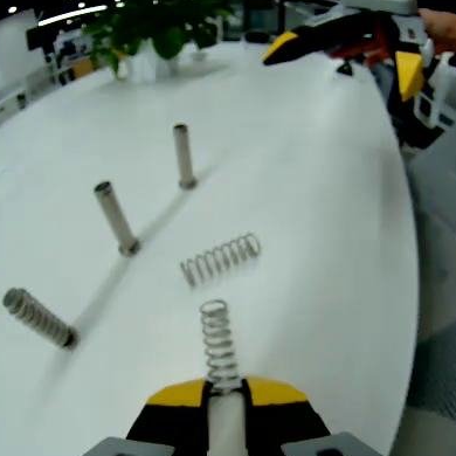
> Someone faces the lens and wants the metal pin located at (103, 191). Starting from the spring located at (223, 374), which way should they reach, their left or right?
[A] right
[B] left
[A]
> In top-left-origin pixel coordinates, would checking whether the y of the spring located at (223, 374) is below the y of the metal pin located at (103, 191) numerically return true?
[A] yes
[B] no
[B]
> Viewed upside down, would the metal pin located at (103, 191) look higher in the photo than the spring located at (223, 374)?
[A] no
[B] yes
[A]
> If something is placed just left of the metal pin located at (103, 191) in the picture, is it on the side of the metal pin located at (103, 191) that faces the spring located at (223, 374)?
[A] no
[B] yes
[A]
